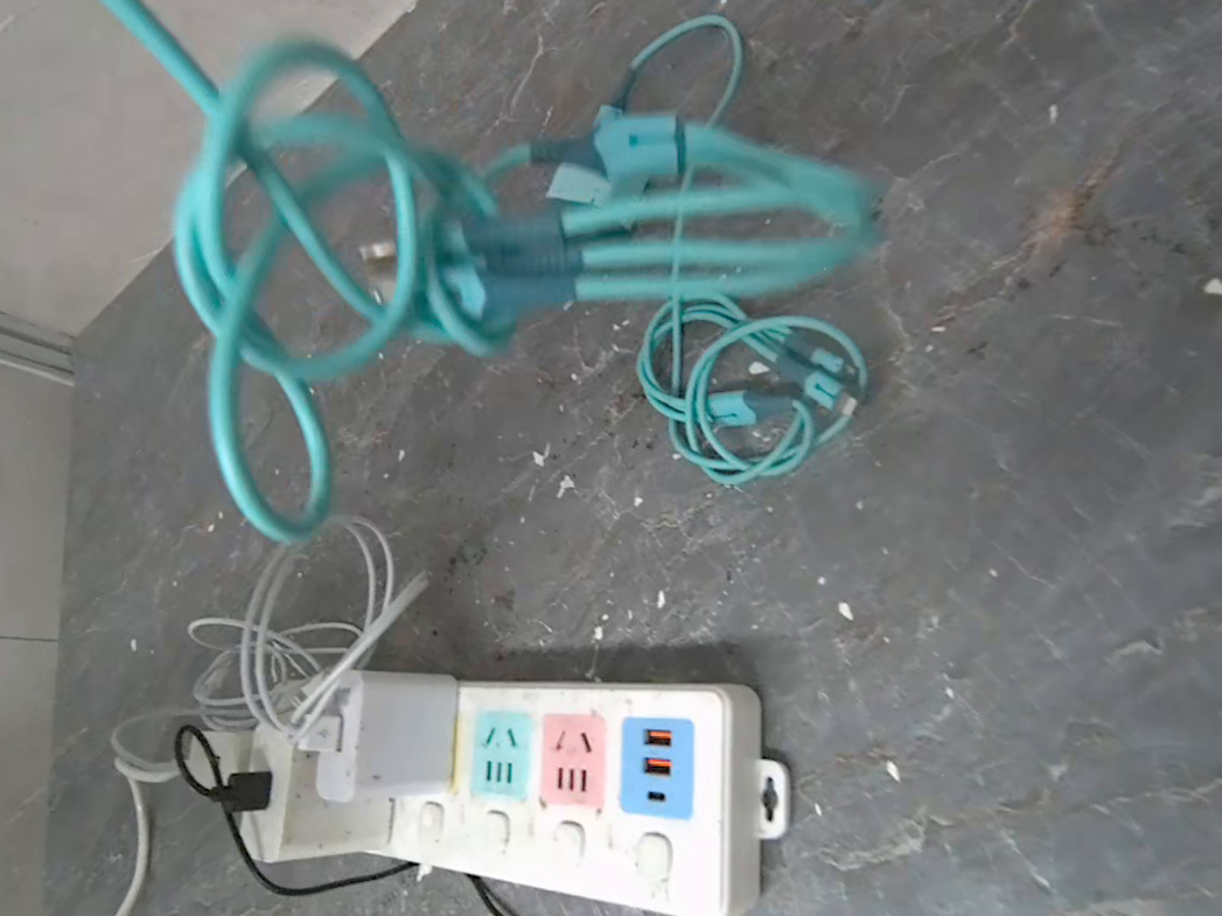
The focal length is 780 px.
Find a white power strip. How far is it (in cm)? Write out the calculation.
Pixel: (618, 795)
Edges: (272, 787), (789, 806)
Apparent span = sqrt((789 - 272)^2 + (806 - 787)^2) = 517 px
Physical span ≈ 21.8 cm
Depth = focal length * physical span / apparent span = 780 * 21.8 / 517 = 32.9 cm
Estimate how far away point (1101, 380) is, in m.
0.260
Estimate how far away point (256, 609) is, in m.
0.522
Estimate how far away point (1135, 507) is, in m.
0.249
